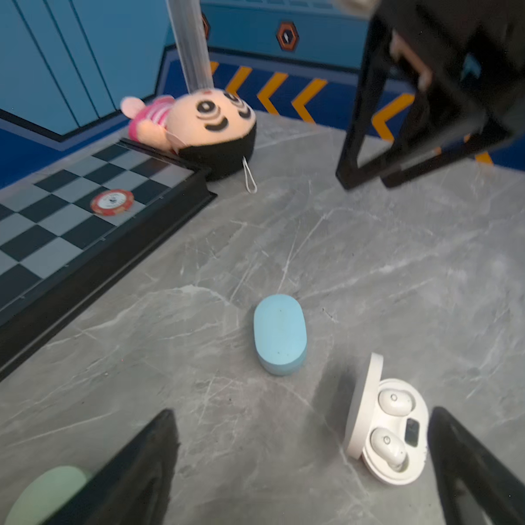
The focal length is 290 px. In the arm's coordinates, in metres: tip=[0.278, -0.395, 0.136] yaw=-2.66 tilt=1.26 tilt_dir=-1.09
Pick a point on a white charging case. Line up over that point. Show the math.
White charging case: at (367, 416)
Going straight down, the gripper lands at: (298, 499)
Gap right in the image ~ 0.040 m
Gap up in the image ~ 0.029 m
Image right, in the arm's axes = (cos(yaw), sin(yaw)) = (cos(-2.66), sin(-2.66)) = (-0.886, -0.463)
Image up, in the arm's axes = (-sin(yaw), cos(yaw)) = (0.463, -0.886)
Move = gap right * image right + gap up * image up = 0.040 * (-0.886, -0.463) + 0.029 * (0.463, -0.886) = (-0.022, -0.044) m
Goal = tip + move = (0.278, -0.395) + (-0.022, -0.044) = (0.256, -0.439) m
Length of the move = sqrt((-0.022)**2 + (-0.044)**2) = 0.049 m
Lined up before moving (within 0.02 m)? 0.049 >= 0.02, so no
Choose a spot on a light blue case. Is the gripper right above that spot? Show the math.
Light blue case: at (279, 318)
Going straight down, the gripper lands at: (298, 499)
Gap right in the image ~ -0.016 m
Gap up in the image ~ 0.104 m
Image right, in the arm's axes = (cos(yaw), sin(yaw)) = (cos(-2.66), sin(-2.66)) = (-0.886, -0.463)
Image up, in the arm's axes = (-sin(yaw), cos(yaw)) = (0.463, -0.886)
Move = gap right * image right + gap up * image up = -0.016 * (-0.886, -0.463) + 0.104 * (0.463, -0.886) = (0.062, -0.085) m
Goal = tip + move = (0.278, -0.395) + (0.062, -0.085) = (0.340, -0.480) m
Length of the move = sqrt(0.062**2 + (-0.085)**2) = 0.105 m
Lined up (within 0.02 m)? 0.105 >= 0.02, so no
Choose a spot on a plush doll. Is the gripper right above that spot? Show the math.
Plush doll: at (201, 124)
Going straight down, the gripper lands at: (298, 499)
Gap right in the image ~ -0.113 m
Gap up in the image ~ 0.312 m
Image right, in the arm's axes = (cos(yaw), sin(yaw)) = (cos(-2.66), sin(-2.66)) = (-0.886, -0.463)
Image up, in the arm's axes = (-sin(yaw), cos(yaw)) = (0.463, -0.886)
Move = gap right * image right + gap up * image up = -0.113 * (-0.886, -0.463) + 0.312 * (0.463, -0.886) = (0.245, -0.224) m
Goal = tip + move = (0.278, -0.395) + (0.245, -0.224) = (0.523, -0.619) m
Length of the move = sqrt(0.245**2 + (-0.224)**2) = 0.332 m
Lined up (within 0.02 m)? 0.332 >= 0.02, so no
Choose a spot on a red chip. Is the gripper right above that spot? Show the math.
Red chip: at (113, 201)
Going straight down, the gripper lands at: (298, 499)
Gap right in the image ~ -0.195 m
Gap up in the image ~ 0.228 m
Image right, in the arm's axes = (cos(yaw), sin(yaw)) = (cos(-2.66), sin(-2.66)) = (-0.886, -0.463)
Image up, in the arm's axes = (-sin(yaw), cos(yaw)) = (0.463, -0.886)
Move = gap right * image right + gap up * image up = -0.195 * (-0.886, -0.463) + 0.228 * (0.463, -0.886) = (0.278, -0.112) m
Goal = tip + move = (0.278, -0.395) + (0.278, -0.112) = (0.556, -0.507) m
Length of the move = sqrt(0.278**2 + (-0.112)**2) = 0.300 m
Lined up (within 0.02 m)? 0.300 >= 0.02, so no
